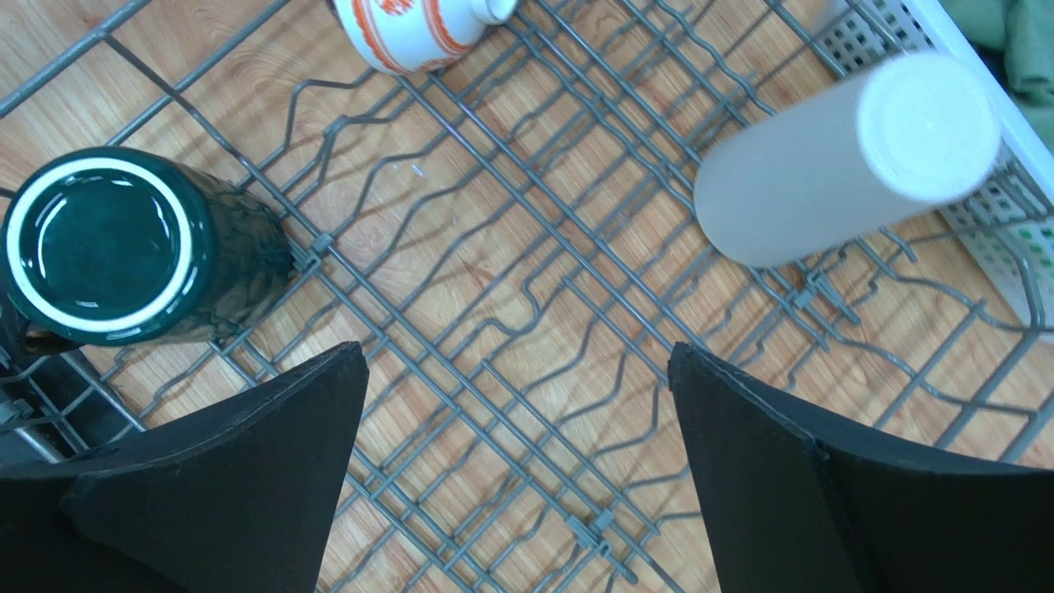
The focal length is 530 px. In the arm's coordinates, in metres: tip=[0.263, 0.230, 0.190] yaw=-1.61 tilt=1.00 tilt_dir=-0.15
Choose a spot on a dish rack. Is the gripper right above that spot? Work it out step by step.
Dish rack: pixel (529, 497)
Where the gripper would land: (476, 354)
Error right in the picture ≈ 0.031 m
Error up in the picture ≈ -0.085 m
Picture right, in the arm's axes = (cos(yaw), sin(yaw)) = (cos(-1.61), sin(-1.61)) = (-0.039, -0.999)
Picture up, in the arm's axes = (-sin(yaw), cos(yaw)) = (0.999, -0.039)
Move = error right · picture right + error up · picture up = 0.031 · (-0.039, -0.999) + (-0.085) · (0.999, -0.039) = (-0.086, -0.028) m
Target = tip + move = (0.263, 0.230) + (-0.086, -0.028) = (0.177, 0.202) m
Distance to move = √((-0.086)² + (-0.028)²) = 0.090 m
Lined up (within 0.02 m)? 0.090 ≥ 0.02, so no
